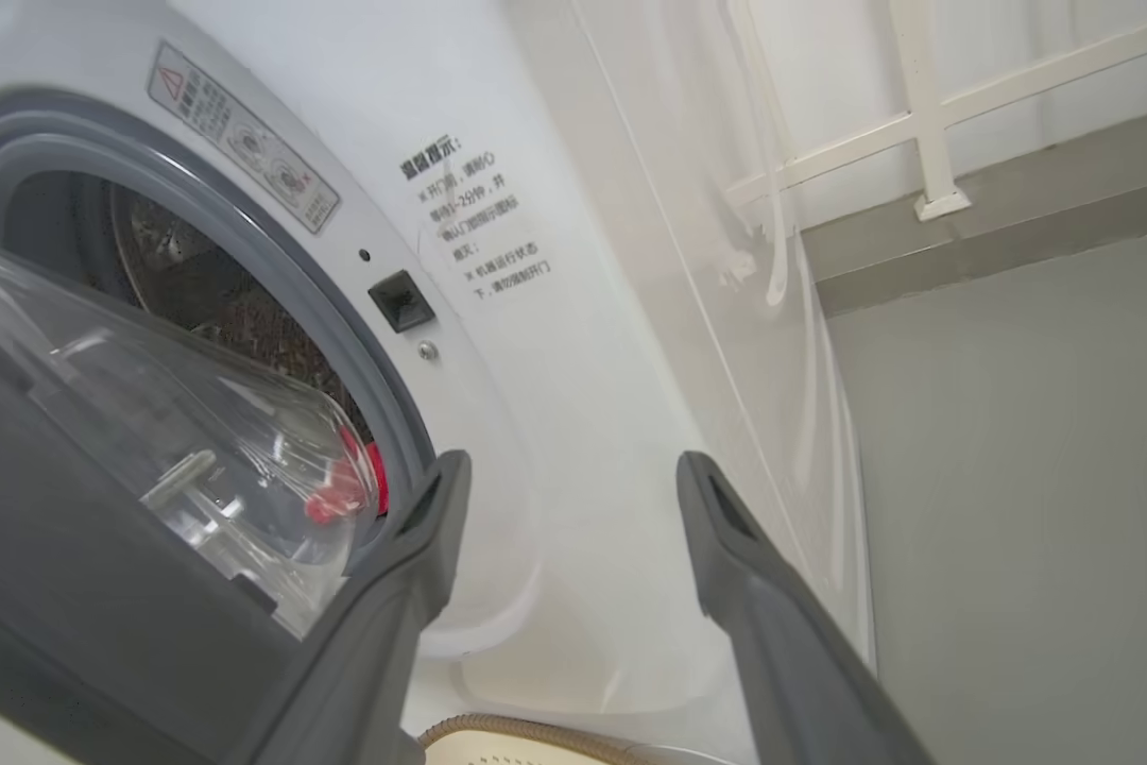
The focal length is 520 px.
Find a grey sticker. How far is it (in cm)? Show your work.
Position in the image: (186, 91)
Edges: (154, 65), (331, 213)
Size in pixels = √((331 - 154)² + (213 - 65)²) = 231 px
Real size ≈ 8.2 cm
Depth = focal length × real size / size in pixels = 520 × 8.2 / 231 = 18.5 cm
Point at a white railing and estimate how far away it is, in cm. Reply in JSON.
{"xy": [931, 115], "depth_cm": 82.2}
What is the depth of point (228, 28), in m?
0.15
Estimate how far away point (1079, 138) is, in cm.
85.2
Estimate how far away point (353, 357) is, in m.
0.24
